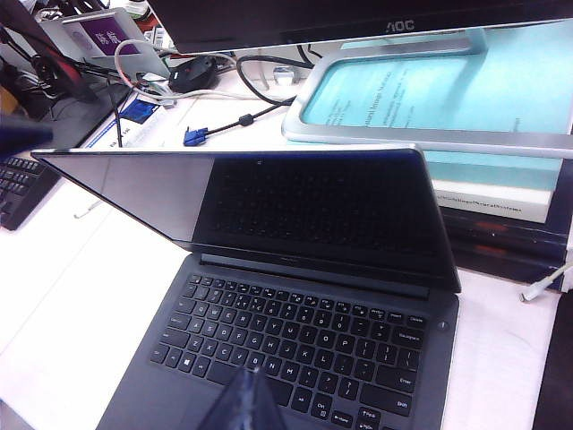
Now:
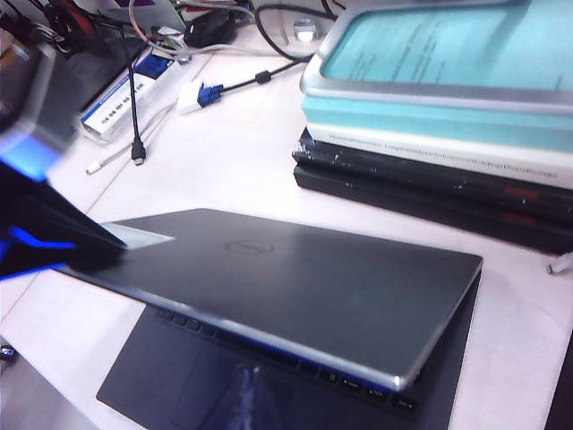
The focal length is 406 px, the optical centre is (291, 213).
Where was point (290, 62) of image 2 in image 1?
[271, 105]
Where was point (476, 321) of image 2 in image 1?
[457, 350]
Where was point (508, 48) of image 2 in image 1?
[469, 94]
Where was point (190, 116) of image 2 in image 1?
hidden
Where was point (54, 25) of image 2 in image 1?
[40, 73]
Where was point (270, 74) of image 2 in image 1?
[253, 117]
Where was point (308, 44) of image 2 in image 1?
[287, 88]
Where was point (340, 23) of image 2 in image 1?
[317, 71]
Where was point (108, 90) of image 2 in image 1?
[95, 134]
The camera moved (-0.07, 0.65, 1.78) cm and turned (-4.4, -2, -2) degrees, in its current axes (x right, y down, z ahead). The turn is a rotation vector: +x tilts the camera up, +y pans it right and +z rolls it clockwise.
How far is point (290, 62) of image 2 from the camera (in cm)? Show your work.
Match in image 1: (271, 105)
Lens distortion: small
Corrected for the turn = (271, 105) rotated by (4.4, 2, 2) degrees = (289, 71)
Shift in y = 71 - 62 = 9 px, too small to triangulate
Estimated depth: about 63.2 cm
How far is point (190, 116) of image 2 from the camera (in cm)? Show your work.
Match in image 1: hidden, so can't triangulate
Estimated depth: about 65.5 cm
